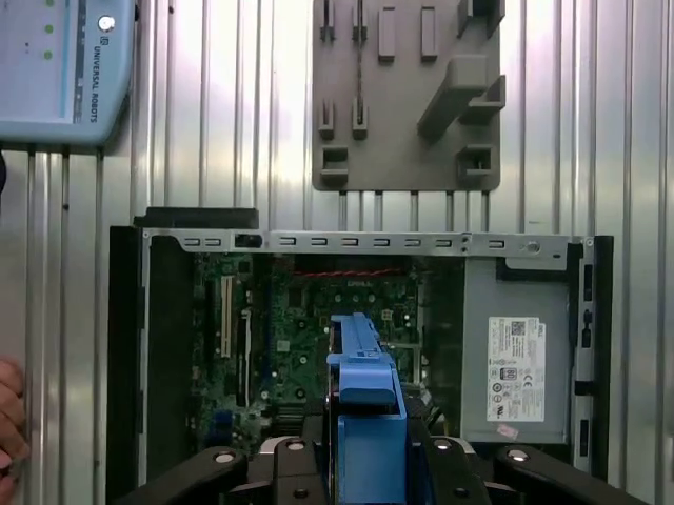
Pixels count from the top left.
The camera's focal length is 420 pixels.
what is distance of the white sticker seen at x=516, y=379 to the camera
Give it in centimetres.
It's about 31 centimetres away.
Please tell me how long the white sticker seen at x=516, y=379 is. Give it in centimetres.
8 centimetres.
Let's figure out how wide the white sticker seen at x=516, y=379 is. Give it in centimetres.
Roughly 4 centimetres.
